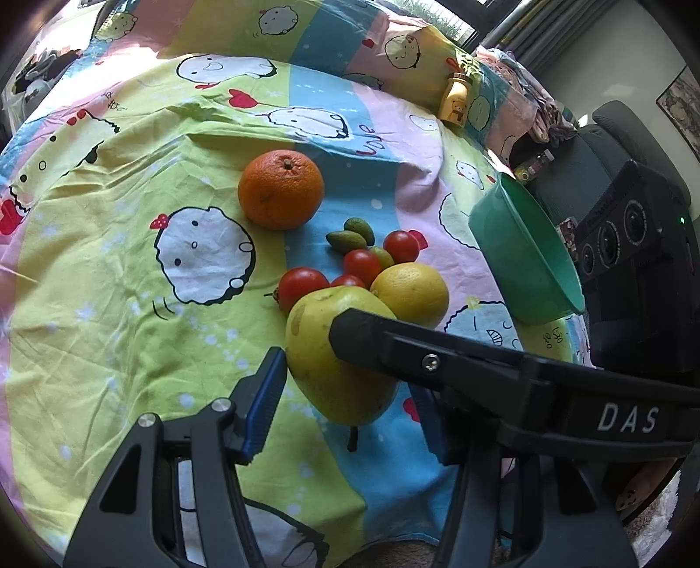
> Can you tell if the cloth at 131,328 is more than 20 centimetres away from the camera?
nope
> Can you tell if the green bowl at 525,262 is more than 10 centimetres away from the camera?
yep
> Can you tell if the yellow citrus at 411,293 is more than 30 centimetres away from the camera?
nope
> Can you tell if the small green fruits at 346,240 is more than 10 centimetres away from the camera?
yep
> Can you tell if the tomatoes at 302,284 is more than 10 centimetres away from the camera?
yep
